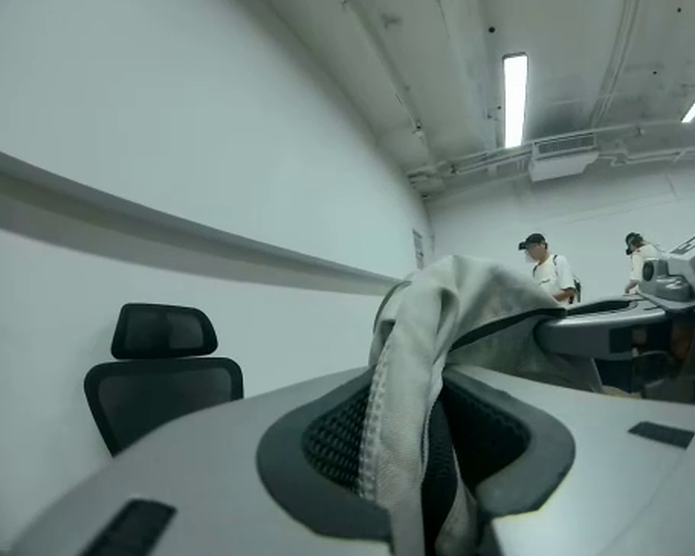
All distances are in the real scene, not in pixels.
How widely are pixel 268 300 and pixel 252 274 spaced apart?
146 millimetres

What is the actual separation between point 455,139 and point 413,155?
0.569 metres

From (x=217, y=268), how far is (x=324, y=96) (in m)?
1.405

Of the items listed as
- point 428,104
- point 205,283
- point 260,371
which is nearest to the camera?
point 205,283

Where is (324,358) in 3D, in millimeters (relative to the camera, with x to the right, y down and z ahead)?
(-146, 481, 1393)

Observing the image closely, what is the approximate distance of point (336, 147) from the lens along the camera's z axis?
1.527 metres

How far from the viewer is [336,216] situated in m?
1.455

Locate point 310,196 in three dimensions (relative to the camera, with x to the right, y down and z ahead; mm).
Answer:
(-216, -452, 1268)

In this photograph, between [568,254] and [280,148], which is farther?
[568,254]

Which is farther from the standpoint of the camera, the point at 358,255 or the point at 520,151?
the point at 520,151

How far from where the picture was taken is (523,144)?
78.05 inches

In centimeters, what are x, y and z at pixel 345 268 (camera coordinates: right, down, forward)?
(-1.2, -6.5, 154.6)

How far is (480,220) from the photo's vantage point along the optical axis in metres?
3.051

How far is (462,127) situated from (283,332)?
2.681 m

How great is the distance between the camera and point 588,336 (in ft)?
0.347

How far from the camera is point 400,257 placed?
2.283m

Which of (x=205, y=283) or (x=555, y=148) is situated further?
(x=555, y=148)

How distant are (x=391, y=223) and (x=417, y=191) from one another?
1.412 m

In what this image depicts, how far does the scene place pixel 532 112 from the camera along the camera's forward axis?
1.647 metres

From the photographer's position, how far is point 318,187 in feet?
4.359

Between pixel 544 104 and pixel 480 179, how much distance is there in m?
1.535

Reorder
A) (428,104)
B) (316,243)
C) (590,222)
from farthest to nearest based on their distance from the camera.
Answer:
(590,222) > (428,104) > (316,243)

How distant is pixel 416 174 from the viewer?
2.838 metres
